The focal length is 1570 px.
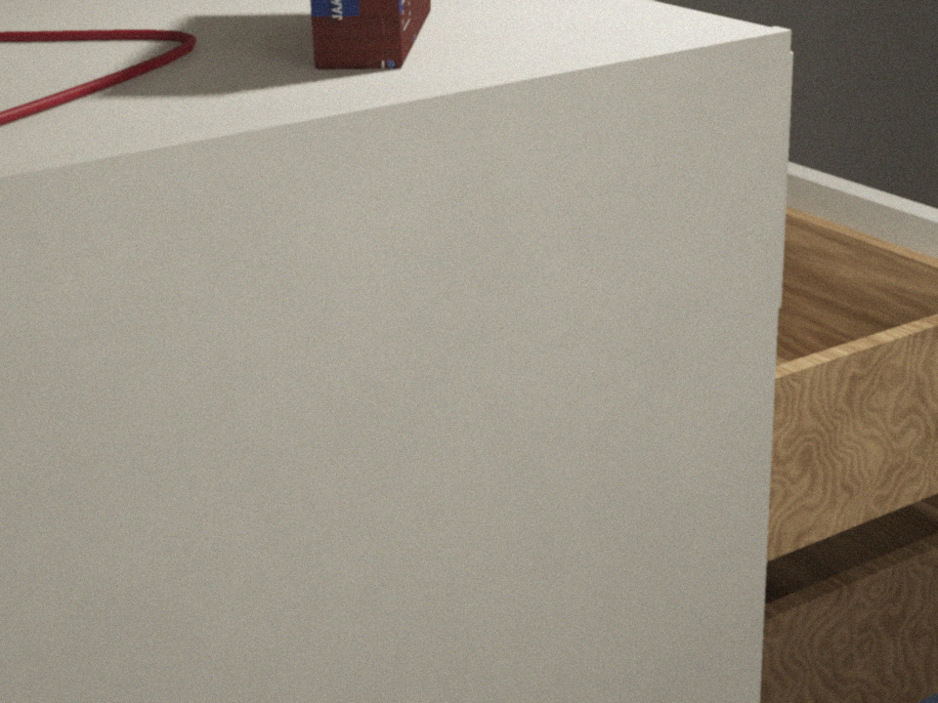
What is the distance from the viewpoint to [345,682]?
18.76 inches

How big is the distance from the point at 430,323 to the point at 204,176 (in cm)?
8.5

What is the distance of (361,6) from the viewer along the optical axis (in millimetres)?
454

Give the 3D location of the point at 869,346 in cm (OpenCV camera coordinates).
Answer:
(14.7, -0.2, 57.9)

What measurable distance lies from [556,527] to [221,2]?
0.227 m

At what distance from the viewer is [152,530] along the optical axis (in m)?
0.423

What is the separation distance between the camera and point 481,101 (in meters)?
0.436

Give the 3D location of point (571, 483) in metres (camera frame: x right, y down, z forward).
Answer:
(0.033, 0.042, 0.501)

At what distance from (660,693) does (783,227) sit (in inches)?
6.68

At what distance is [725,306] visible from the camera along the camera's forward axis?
51.3 centimetres

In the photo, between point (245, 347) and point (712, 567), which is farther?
point (712, 567)

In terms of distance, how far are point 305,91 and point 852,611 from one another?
0.322 m

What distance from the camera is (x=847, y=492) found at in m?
0.598

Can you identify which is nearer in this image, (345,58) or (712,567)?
(345,58)

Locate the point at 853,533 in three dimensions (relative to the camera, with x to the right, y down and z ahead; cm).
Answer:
(19.4, 9.2, 79.4)

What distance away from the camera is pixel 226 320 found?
41.5cm

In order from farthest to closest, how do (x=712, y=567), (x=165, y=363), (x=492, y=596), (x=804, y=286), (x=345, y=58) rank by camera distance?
(x=804, y=286)
(x=712, y=567)
(x=492, y=596)
(x=345, y=58)
(x=165, y=363)

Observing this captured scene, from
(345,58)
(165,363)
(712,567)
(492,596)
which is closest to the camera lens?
(165,363)

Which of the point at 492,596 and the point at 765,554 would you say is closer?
the point at 492,596

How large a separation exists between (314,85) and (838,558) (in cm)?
43.5

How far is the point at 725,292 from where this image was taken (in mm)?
511

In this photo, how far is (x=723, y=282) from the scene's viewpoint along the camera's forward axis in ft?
1.670
